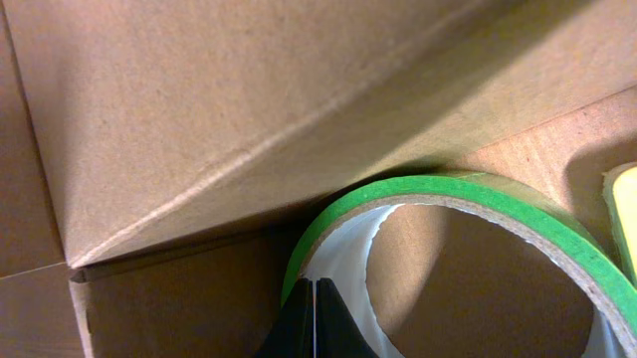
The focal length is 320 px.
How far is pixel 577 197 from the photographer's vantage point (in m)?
0.10

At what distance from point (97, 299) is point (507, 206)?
0.301 ft

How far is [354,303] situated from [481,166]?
2.81 inches

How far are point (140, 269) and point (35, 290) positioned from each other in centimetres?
2.0

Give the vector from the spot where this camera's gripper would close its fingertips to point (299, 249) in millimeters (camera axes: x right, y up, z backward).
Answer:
(-5, 13, -3)

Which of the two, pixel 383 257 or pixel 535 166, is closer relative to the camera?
pixel 535 166

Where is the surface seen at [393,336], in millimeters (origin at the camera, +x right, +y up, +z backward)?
(31, -65, -132)

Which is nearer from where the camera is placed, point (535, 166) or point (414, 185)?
point (414, 185)

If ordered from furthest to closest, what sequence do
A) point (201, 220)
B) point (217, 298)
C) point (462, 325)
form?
point (462, 325)
point (217, 298)
point (201, 220)

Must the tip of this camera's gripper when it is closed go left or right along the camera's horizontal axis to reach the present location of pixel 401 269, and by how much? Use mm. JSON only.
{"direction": "right", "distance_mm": 34}

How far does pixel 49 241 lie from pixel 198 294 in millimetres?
37

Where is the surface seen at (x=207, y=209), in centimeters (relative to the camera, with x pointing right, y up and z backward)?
(-2.0, -0.5, -5.9)

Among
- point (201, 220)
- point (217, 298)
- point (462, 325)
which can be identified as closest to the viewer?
point (201, 220)

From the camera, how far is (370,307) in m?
0.14

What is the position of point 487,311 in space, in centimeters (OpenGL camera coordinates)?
(6.0, -4.7, -11.4)

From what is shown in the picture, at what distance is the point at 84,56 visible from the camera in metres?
0.06

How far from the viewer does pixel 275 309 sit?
10.9cm

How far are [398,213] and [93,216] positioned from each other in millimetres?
101

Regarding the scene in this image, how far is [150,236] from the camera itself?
0.209 feet

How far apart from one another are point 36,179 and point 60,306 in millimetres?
29

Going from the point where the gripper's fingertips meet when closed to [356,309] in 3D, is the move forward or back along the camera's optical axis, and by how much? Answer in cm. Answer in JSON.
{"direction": "forward", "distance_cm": 3.5}

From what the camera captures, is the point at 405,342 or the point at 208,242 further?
the point at 405,342

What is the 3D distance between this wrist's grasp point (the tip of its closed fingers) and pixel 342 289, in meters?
0.03

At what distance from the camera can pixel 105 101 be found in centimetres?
5.7

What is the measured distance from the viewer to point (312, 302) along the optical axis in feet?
0.26

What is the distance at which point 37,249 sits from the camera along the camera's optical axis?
6.9 centimetres

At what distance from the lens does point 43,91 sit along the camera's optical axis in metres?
0.07
